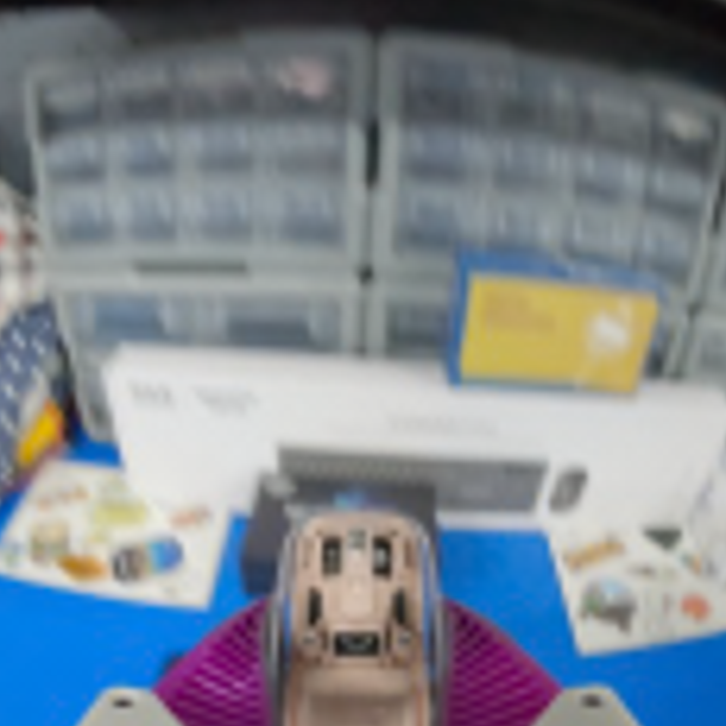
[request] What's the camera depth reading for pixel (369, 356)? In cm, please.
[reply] Approx. 46.4 centimeters.
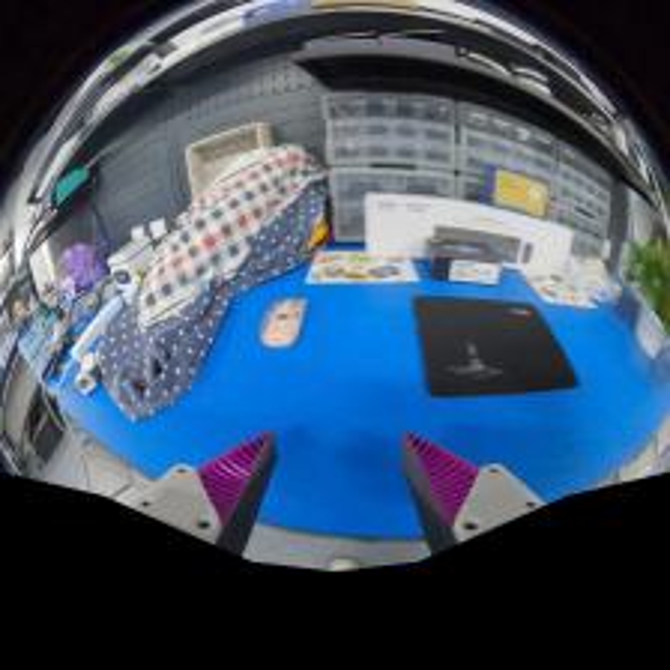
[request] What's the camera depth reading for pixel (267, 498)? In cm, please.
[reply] Approx. 20.1 centimeters.
